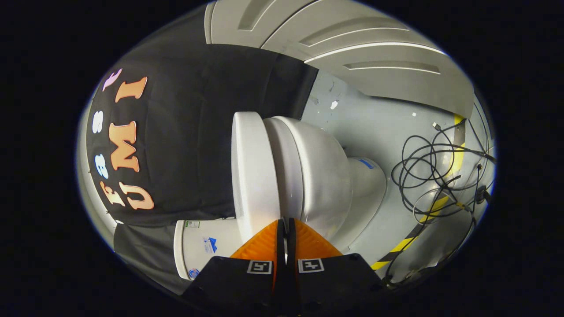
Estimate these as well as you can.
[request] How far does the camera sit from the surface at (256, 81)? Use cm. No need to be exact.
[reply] 82 centimetres, roughly.
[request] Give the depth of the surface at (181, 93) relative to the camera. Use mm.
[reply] Close to 632 millimetres.
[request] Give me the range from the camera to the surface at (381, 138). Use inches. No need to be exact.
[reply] The surface at (381, 138) sits about 21 inches away.
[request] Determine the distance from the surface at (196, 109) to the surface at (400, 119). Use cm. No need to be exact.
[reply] That's roughly 114 centimetres.
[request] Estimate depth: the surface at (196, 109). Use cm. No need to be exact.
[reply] It's 75 centimetres away.
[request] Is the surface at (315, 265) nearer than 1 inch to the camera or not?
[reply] no
